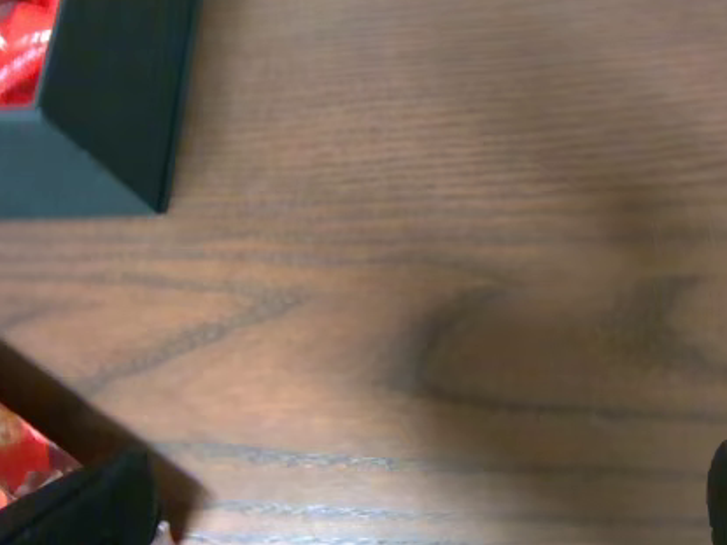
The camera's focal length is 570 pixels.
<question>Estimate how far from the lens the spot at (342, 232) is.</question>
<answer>Looking through the camera, the spot at (342, 232) is about 246 mm away.</answer>
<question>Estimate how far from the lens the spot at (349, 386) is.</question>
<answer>Looking through the camera, the spot at (349, 386) is about 224 mm away.</answer>
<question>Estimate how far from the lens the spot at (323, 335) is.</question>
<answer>Looking through the camera, the spot at (323, 335) is about 232 mm away.</answer>
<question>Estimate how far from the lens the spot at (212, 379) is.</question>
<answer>Looking through the camera, the spot at (212, 379) is about 233 mm away.</answer>
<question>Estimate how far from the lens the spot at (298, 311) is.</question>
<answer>Looking through the camera, the spot at (298, 311) is about 237 mm away.</answer>
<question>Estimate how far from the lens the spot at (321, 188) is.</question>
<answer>Looking through the camera, the spot at (321, 188) is about 254 mm away.</answer>
